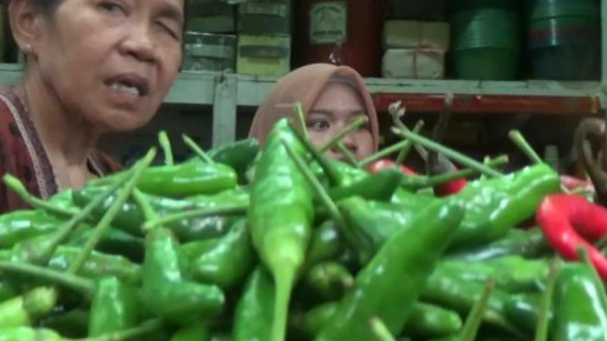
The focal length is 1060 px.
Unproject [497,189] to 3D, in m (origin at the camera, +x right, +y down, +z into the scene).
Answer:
(0.15, 0.02, 0.83)

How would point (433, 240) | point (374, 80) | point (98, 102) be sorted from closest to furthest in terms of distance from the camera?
point (433, 240)
point (98, 102)
point (374, 80)

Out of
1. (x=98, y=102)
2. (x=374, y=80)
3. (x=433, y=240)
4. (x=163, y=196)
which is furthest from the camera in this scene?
(x=374, y=80)

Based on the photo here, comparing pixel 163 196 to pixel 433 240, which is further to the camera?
pixel 163 196

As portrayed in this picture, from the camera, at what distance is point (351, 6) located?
11.6 feet

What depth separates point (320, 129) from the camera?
2.64 metres

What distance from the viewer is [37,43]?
2197 mm

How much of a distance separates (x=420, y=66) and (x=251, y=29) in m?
0.57

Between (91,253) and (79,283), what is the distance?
75 millimetres

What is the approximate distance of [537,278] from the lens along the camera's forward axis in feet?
2.35

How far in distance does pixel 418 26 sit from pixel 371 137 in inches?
42.2

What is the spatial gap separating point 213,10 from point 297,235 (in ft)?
9.69

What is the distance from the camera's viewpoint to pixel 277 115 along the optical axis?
262 cm

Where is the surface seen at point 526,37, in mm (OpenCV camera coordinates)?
(758, -451, 3595)

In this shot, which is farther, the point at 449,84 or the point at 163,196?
the point at 449,84

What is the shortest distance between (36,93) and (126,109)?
0.60 ft

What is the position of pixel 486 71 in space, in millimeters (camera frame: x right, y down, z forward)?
(603, -328, 3488)

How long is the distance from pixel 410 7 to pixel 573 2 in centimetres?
75

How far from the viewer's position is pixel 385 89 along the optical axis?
340cm

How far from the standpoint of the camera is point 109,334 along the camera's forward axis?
67cm

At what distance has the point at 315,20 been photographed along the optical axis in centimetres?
355

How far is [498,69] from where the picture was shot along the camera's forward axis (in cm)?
350

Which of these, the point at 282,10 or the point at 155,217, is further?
the point at 282,10
